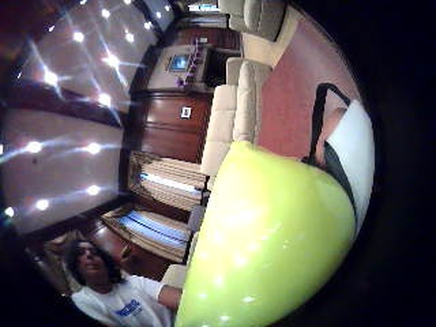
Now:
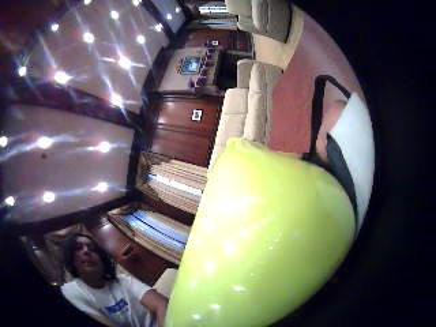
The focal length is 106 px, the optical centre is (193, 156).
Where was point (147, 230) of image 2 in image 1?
[143, 231]
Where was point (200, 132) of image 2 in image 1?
[190, 129]
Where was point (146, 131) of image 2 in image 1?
[135, 130]
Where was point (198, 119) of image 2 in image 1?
[187, 116]
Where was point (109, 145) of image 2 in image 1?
[99, 146]
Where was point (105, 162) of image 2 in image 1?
[96, 164]
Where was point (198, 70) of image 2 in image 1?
[187, 67]
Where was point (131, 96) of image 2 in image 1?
[119, 95]
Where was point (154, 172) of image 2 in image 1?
[146, 171]
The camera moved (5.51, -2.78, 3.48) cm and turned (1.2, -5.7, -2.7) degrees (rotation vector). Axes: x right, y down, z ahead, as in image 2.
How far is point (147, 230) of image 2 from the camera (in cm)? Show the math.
Match in image 1: (143, 231)
Lens distortion: too large to triangulate
Depth ~ 267.0 cm
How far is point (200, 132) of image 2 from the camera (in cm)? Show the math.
Match in image 1: (190, 129)
Lens distortion: small
Without the rotation = (190, 129) rotated by (-1.2, 5.7, 2.7) degrees = (202, 131)
Shift in x = 202 - 200 = 2 px, too small to triangulate
Depth ~ 317.2 cm
